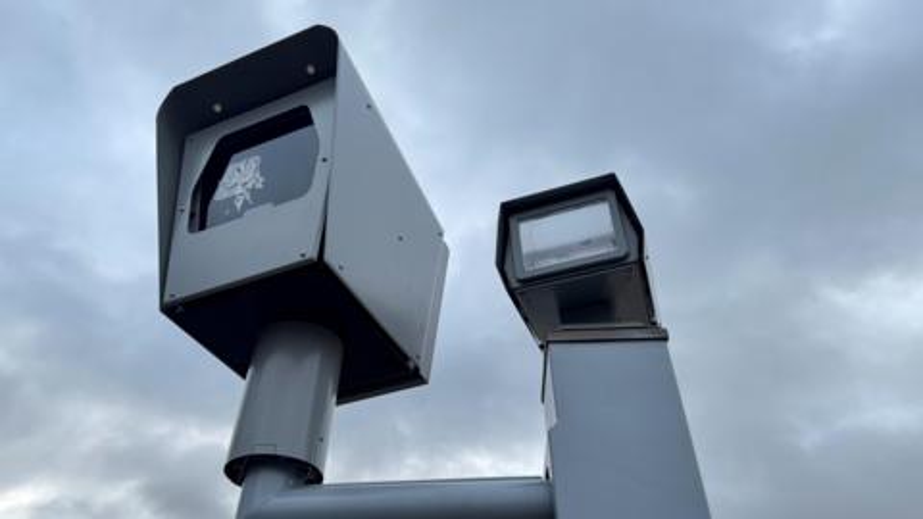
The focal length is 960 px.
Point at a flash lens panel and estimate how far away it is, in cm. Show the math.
Location: (570, 237)
Endpoints: (520, 248), (620, 229)
Size in the image = √((620 - 520)² + (248 - 229)²) = 102 px
True size ≈ 19.3 cm
Distance from the camera = focal length · true size / size in the image = 960 · 19.3 / 102 = 181.6 cm
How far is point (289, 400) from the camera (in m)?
1.832
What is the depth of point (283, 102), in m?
2.168
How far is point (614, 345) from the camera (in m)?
1.685
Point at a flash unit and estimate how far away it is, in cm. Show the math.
Location: (575, 260)
Endpoints: (518, 198), (645, 333)
Size in the image = √((645 - 518)² + (333 - 198)²) = 185 px
True size ≈ 35.0 cm
Distance from the camera = focal length · true size / size in the image = 960 · 35.0 / 185 = 181.6 cm
